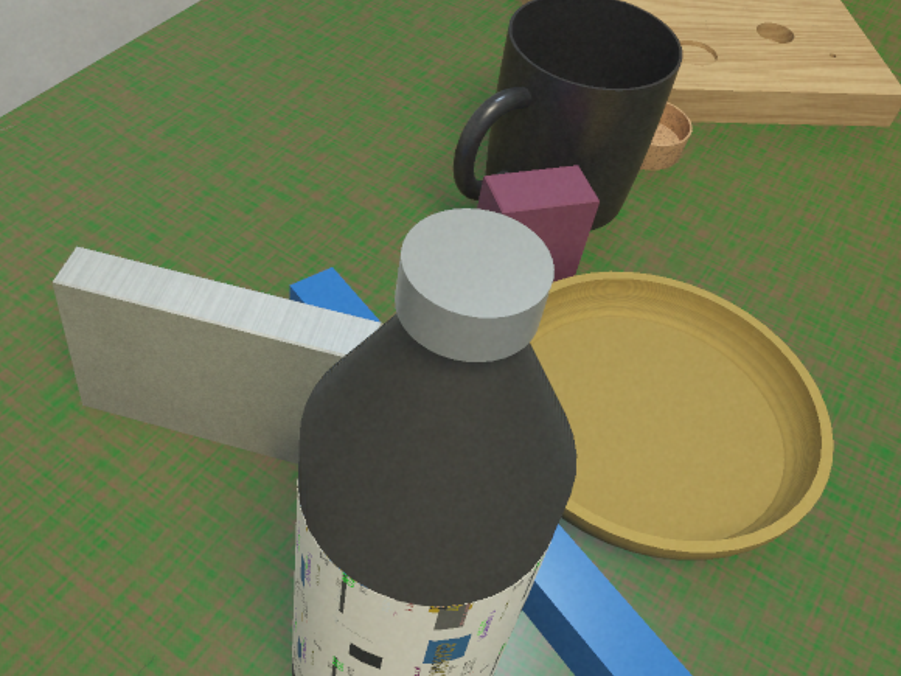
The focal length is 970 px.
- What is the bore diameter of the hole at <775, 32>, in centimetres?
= 2.3
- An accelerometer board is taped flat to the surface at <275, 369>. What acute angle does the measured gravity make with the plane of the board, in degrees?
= 0
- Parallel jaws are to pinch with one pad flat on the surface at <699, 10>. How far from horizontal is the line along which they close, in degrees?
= 90
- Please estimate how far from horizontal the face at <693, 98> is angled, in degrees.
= 90
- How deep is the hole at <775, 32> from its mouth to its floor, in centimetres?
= 1.1
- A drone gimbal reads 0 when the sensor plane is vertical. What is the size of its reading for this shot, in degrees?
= 49
